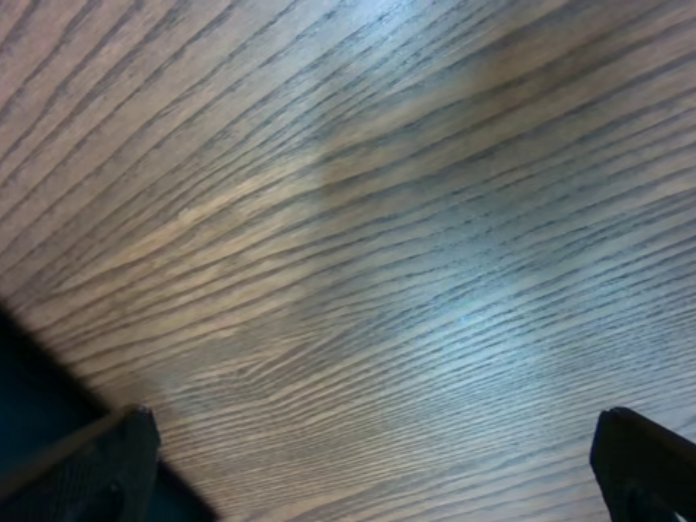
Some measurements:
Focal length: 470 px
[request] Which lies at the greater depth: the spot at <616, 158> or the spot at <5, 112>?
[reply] In this photo, of the spot at <616, 158> and the spot at <5, 112>, the more distant one is the spot at <5, 112>.
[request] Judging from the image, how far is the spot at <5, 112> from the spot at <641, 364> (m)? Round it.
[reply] The spot at <5, 112> and the spot at <641, 364> are 0.26 m apart.
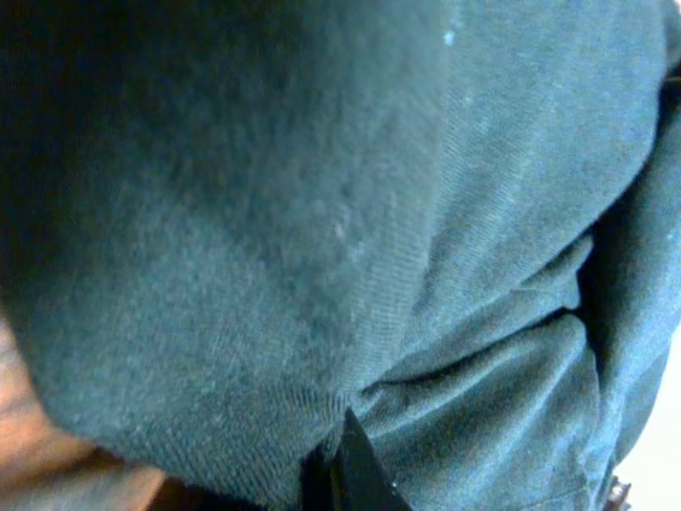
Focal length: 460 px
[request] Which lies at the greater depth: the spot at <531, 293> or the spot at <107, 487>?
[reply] In this photo, of the spot at <531, 293> and the spot at <107, 487>, the more distant one is the spot at <531, 293>.
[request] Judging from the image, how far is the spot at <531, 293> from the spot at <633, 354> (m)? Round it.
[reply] The spot at <531, 293> and the spot at <633, 354> are 0.07 m apart.
